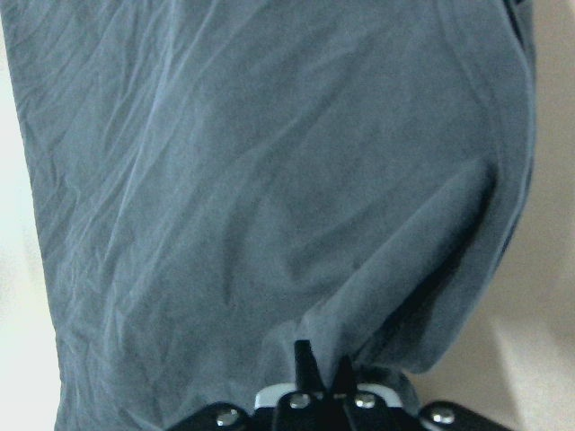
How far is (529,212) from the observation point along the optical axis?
16.7 centimetres

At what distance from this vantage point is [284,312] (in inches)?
8.59

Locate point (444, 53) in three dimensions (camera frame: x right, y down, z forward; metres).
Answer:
(0.071, -0.074, 0.190)

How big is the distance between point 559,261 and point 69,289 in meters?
0.307

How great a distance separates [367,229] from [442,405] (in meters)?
0.107

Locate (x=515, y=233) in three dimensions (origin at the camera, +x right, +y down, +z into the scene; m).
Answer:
(0.093, 0.008, 0.171)

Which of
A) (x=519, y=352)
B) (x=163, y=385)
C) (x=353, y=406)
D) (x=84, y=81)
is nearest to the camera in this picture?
(x=353, y=406)

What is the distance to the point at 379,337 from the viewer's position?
17.0 cm

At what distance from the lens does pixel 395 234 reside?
7.34 inches

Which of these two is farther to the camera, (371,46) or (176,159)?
(176,159)

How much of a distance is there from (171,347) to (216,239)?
72mm

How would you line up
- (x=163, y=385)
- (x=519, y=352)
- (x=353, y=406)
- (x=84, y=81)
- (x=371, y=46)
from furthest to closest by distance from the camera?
(x=84, y=81), (x=163, y=385), (x=371, y=46), (x=519, y=352), (x=353, y=406)

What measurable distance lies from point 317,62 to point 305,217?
8.1 centimetres

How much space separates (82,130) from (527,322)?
319 mm

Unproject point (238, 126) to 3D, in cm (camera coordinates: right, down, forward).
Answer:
(-2.8, -4.9, 23.1)

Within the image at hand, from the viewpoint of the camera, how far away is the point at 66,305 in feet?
1.011

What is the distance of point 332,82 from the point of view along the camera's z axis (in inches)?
8.35

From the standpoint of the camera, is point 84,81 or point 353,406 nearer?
point 353,406

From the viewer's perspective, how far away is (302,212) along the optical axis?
0.212 meters

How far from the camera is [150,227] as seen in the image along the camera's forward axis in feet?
0.859

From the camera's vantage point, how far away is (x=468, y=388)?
0.176 m

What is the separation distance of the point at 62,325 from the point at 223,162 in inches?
7.49

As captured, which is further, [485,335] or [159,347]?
[159,347]
